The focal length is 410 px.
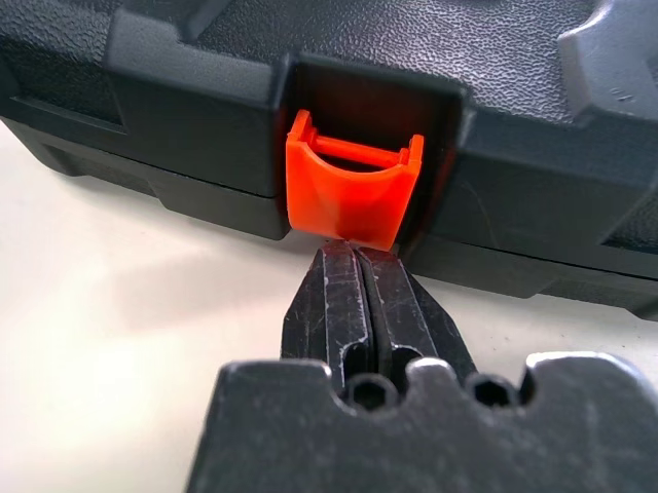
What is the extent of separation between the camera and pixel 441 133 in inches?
3.19

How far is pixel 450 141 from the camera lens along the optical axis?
76mm

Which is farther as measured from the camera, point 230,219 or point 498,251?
point 230,219

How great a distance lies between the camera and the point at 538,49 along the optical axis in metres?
0.085

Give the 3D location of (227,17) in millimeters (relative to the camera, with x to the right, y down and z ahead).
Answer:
(-20, -47, 84)

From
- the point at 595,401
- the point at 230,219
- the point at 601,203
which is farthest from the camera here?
the point at 230,219

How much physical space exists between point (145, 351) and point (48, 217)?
0.061 meters

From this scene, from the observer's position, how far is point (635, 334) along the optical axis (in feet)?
0.396

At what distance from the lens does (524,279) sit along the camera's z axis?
10.4 cm

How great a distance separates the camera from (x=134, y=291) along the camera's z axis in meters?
0.124

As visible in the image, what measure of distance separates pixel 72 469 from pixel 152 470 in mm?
19

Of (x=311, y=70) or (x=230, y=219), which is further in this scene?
(x=230, y=219)

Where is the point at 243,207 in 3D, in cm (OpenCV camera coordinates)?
(-2.2, -1.0, 11.0)

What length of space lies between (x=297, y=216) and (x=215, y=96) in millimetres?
32

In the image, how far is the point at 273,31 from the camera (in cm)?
8.2

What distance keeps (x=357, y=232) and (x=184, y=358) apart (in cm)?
6.2

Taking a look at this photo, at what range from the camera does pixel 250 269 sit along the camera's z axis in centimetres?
12.7

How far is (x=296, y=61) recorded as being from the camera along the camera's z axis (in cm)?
7.9

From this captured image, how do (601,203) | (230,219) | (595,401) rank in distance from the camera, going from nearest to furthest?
1. (595,401)
2. (601,203)
3. (230,219)

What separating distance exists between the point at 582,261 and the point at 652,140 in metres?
0.029

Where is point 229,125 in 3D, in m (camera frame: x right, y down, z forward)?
(-0.019, -0.025, 0.084)

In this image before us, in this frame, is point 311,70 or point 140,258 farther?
point 140,258

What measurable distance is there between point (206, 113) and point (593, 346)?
124 mm
